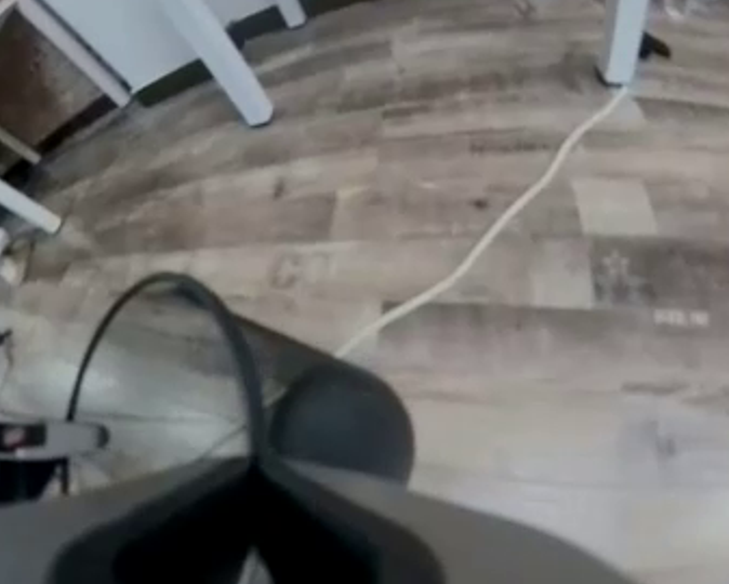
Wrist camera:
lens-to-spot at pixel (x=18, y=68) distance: 81.2 centimetres
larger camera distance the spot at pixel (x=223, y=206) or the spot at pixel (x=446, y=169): the spot at pixel (x=223, y=206)
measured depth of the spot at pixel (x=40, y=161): 136.9 centimetres
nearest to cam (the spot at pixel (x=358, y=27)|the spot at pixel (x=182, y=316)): the spot at pixel (x=182, y=316)
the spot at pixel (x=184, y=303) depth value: 53.6 centimetres
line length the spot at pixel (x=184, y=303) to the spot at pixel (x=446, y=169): 51.5 centimetres
